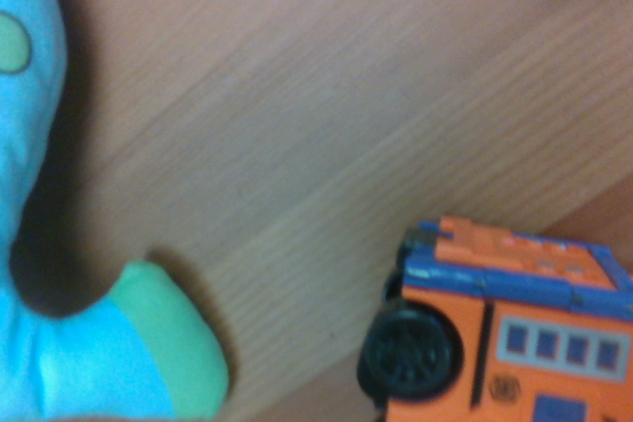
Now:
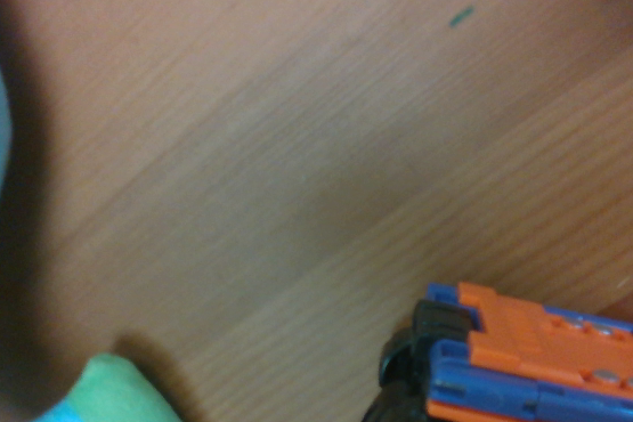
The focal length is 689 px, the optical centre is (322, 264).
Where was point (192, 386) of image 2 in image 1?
[213, 292]
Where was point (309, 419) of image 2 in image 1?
[316, 319]
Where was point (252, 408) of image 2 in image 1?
[266, 312]
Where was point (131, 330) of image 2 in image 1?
[161, 243]
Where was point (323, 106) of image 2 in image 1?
[331, 43]
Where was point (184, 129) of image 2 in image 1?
[212, 64]
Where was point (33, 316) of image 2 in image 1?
[75, 232]
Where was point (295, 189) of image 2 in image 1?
[307, 116]
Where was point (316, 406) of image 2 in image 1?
[322, 308]
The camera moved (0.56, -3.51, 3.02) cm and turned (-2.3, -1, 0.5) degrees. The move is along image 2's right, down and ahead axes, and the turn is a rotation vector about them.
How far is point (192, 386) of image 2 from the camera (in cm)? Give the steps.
Match in image 1: (213, 292)
Lens distortion: small
Without the rotation = (213, 292) rotated by (2.3, 1, -0.5) degrees = (226, 265)
Parallax in y = 265 - 386 = -121 px
Pixels from centre = 265 - 264 = 1 px
Depth = (focal length × move down - pixels from centre × move ahead) / parallax = (689 × (-3.51) - 1 × 3.02) / (-121) = (-2418.39 - 3.02) / (-121) = -2421.41 / (-121) = 20.0 cm
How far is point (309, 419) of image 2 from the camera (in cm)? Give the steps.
Match in image 1: (316, 319)
Lens distortion: small
Without the rotation = (316, 319) rotated by (2.3, 1, -0.5) degrees = (328, 291)
Parallax in y = 291 - 419 = -128 px
Pixels from centre = 291 - 264 = 27 px
Depth = (focal length × move down - pixels from centre × move ahead) / parallax = (689 × (-3.51) - 27 × 3.02) / (-128) = (-2418.39 - 81.54) / (-128) = -2499.93 / (-128) = 19.5 cm
